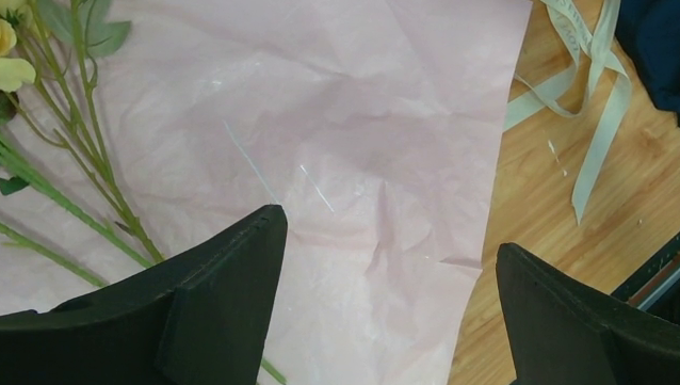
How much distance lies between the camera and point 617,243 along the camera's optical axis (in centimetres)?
48.7

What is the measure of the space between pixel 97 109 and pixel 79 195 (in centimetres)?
6.4

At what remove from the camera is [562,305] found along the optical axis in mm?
88

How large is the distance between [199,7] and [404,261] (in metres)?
0.265

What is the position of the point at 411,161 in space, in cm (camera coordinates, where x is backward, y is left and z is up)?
(-40.1, -6.4, 2.7)

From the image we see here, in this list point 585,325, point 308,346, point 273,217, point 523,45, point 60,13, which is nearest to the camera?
point 585,325

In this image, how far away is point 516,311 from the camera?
12.0cm

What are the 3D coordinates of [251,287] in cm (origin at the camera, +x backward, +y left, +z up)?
(-12.3, 2.3, -2.5)

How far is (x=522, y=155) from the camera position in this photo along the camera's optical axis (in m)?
0.455

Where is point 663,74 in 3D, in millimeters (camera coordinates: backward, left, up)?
(-493, -375, 137)

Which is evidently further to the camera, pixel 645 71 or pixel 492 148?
pixel 645 71

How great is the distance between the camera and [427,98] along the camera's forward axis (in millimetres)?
415

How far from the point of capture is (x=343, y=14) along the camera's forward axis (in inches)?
15.86

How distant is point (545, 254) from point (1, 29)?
0.483 m

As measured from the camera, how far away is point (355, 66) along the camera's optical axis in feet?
1.328

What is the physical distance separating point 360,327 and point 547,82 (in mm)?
313

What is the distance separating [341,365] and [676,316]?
1.284ft

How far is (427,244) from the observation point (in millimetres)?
393

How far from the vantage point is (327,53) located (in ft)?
1.309

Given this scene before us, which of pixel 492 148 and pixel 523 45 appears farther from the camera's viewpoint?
pixel 523 45

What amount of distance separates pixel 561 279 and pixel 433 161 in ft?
1.015

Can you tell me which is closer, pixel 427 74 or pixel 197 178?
pixel 197 178

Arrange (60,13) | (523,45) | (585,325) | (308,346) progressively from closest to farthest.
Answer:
(585,325), (60,13), (308,346), (523,45)
